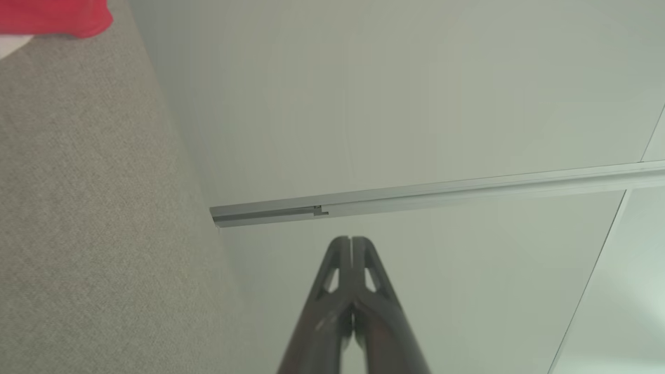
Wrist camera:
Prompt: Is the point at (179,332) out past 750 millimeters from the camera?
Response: no

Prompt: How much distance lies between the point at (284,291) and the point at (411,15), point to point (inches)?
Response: 27.7 inches

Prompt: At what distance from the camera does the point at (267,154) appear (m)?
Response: 0.718 meters

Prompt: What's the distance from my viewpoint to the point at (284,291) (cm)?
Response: 91.7 centimeters

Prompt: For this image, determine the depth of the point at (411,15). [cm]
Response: 60.2 centimeters

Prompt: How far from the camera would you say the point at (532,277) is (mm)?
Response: 920 millimeters

